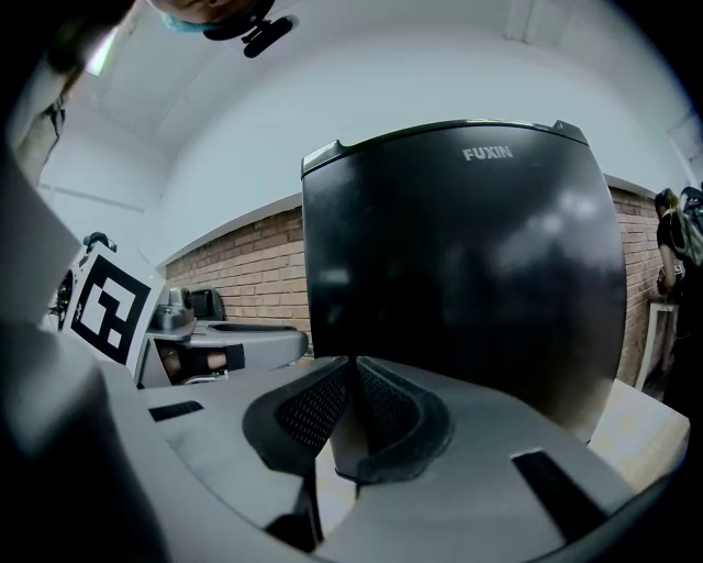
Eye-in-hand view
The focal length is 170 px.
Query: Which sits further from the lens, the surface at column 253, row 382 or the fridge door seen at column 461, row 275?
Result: the fridge door seen at column 461, row 275
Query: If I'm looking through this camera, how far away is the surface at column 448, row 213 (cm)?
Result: 13 centimeters
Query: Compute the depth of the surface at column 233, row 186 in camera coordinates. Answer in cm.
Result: 73 centimeters
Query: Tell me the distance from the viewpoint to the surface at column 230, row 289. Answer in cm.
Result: 88 centimeters
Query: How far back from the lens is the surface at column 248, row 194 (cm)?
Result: 68 centimeters
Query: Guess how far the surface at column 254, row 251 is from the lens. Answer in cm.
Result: 83 centimeters
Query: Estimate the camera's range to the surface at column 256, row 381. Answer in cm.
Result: 7 centimeters
